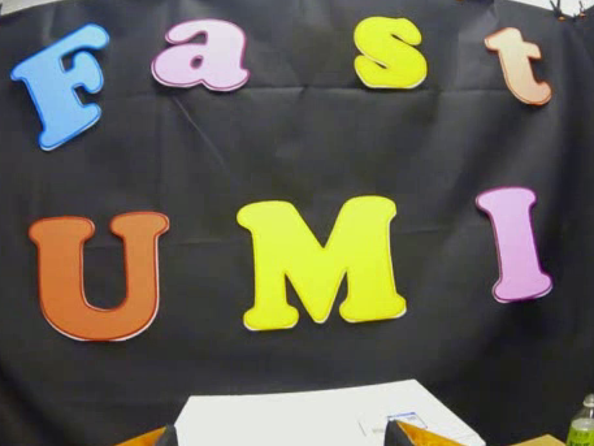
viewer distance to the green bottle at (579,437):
47.2 centimetres
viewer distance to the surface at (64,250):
74.4 centimetres
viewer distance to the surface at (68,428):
67.6 centimetres
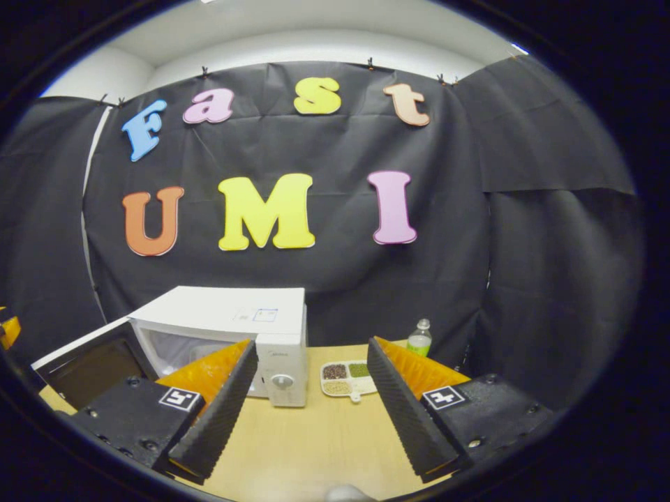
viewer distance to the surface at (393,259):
83.3 centimetres
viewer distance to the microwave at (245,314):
45.5 centimetres
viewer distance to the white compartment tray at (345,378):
51.5 centimetres
